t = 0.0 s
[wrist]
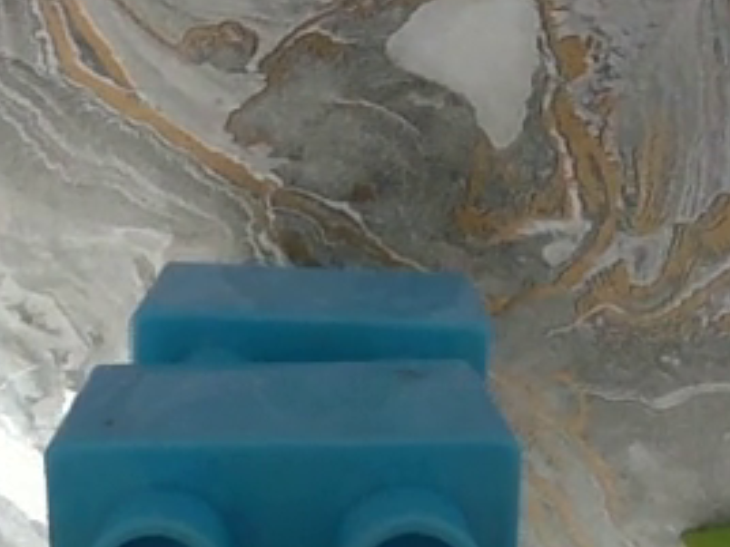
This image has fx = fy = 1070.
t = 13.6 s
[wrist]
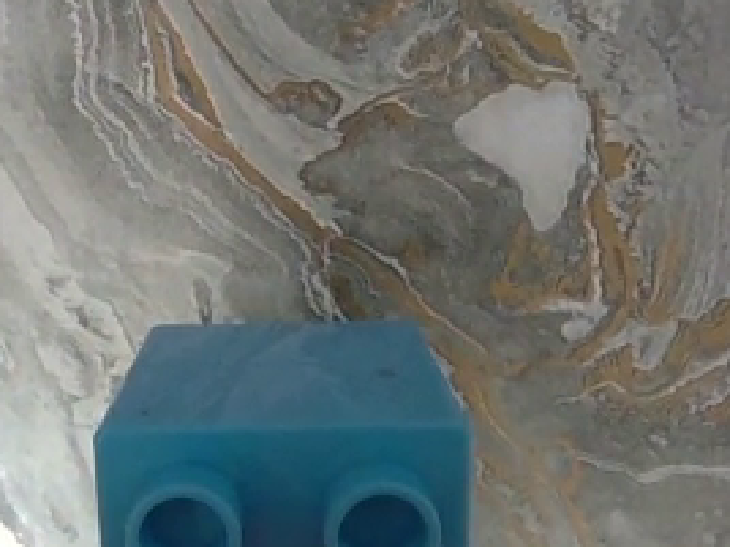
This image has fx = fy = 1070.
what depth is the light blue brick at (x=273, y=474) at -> around 8.8 centimetres
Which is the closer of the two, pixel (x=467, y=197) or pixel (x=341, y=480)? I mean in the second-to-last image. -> pixel (x=341, y=480)
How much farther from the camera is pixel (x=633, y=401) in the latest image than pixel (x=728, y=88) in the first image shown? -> 2.4 centimetres
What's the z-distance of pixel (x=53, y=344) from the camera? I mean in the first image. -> around 15.2 centimetres
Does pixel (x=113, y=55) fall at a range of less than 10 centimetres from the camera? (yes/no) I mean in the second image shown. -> no
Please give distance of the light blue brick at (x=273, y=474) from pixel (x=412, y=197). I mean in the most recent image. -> around 8.0 centimetres
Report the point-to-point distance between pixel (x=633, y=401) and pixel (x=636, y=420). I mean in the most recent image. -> around 0.3 centimetres
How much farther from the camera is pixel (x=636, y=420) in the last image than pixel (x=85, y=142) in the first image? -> 2.6 centimetres
